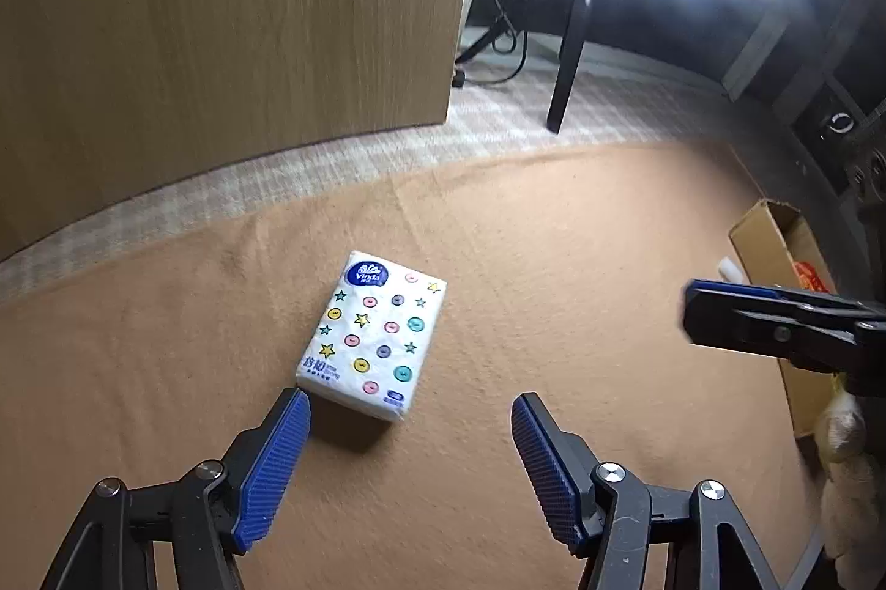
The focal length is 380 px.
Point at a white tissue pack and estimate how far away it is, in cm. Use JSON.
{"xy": [363, 359], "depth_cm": 17.3}
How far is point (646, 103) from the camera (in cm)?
43.7
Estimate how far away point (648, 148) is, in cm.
36.4
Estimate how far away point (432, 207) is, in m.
0.261
